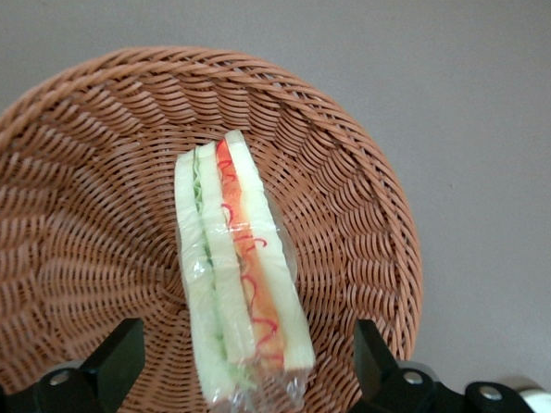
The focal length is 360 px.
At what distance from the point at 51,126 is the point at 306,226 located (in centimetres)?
17.4

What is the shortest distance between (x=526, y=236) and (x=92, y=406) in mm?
320

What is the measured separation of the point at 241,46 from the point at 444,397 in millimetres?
246

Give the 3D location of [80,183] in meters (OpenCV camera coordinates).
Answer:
(-0.135, -0.016, 0.248)

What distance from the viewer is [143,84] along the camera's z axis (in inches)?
8.46

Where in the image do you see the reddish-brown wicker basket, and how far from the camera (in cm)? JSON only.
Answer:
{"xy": [92, 215], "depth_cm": 24.9}

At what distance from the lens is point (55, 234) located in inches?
9.87

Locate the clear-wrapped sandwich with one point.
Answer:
[237, 282]

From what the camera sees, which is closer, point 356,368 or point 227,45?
point 356,368

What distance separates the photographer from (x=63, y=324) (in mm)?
256

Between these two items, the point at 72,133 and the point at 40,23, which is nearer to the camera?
the point at 72,133

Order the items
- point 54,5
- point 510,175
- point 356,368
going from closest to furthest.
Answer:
point 356,368 < point 54,5 < point 510,175

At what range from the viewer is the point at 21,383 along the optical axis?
23.6 cm

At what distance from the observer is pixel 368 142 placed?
0.699ft

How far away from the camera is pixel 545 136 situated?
0.926ft

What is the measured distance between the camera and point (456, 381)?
0.29 meters

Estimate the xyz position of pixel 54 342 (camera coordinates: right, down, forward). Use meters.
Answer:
(-0.158, 0.097, 0.255)

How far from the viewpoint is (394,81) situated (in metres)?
0.27
